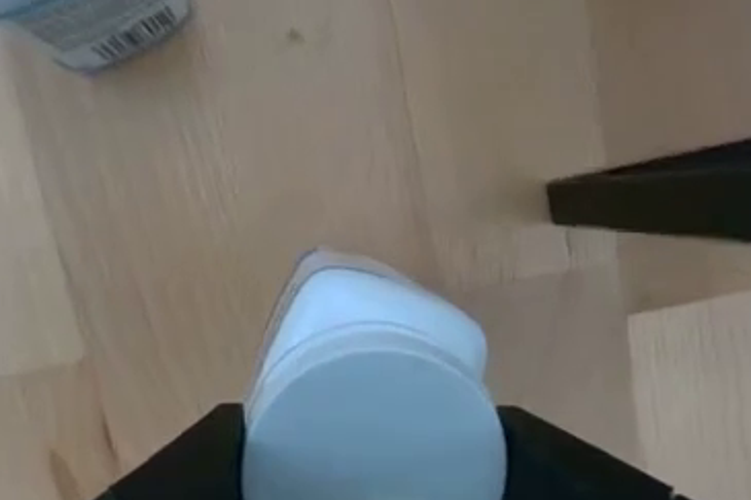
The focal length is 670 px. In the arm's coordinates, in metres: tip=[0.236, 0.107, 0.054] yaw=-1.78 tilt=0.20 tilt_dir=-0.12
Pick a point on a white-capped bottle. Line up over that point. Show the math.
White-capped bottle: pixel (375, 474)
Where the gripper would land: (376, 434)
Gap right in the picture ≈ -0.001 m
Gap up in the picture ≈ 0.000 m
Picture right, in the arm's axes = (cos(yaw), sin(yaw)) = (cos(-1.78), sin(-1.78)) = (-0.208, -0.978)
Picture up, in the arm's axes = (-sin(yaw), cos(yaw)) = (0.978, -0.208)
Move = gap right × picture right + gap up × picture up = -0.001 × (-0.208, -0.978) + 0.000 × (0.978, -0.208) = (0.000, 0.001) m
Goal = tip + move = (0.236, 0.107) + (0.000, 0.001) = (0.236, 0.108) m
Distance to move = √(0.000² + 0.001²) = 0.001 m
Already lined up (within 0.02 m)? 0.001 < 0.02, so yes
